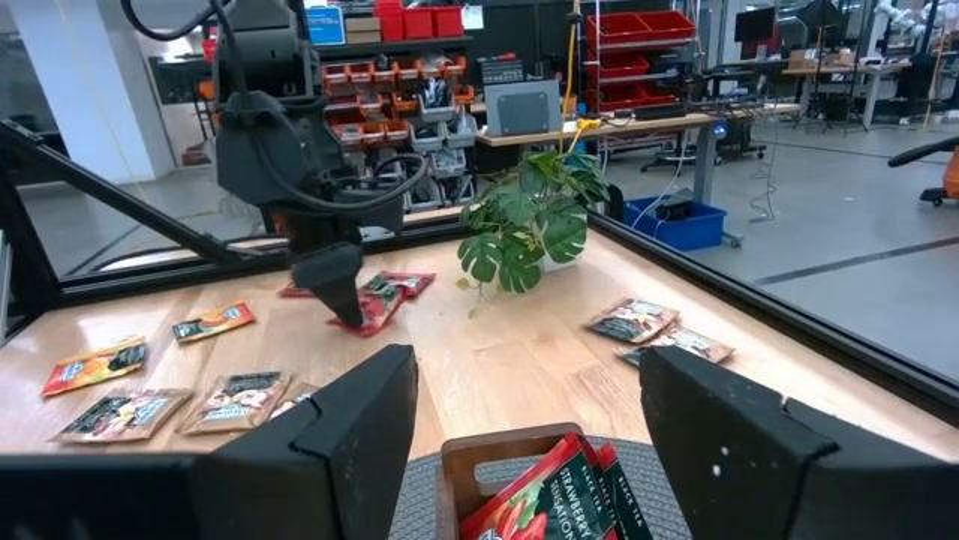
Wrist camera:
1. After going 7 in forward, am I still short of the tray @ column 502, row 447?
no
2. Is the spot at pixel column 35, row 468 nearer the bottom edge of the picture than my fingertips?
yes
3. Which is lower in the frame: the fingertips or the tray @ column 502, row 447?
the tray @ column 502, row 447
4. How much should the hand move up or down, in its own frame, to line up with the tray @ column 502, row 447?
down: 4.1 in
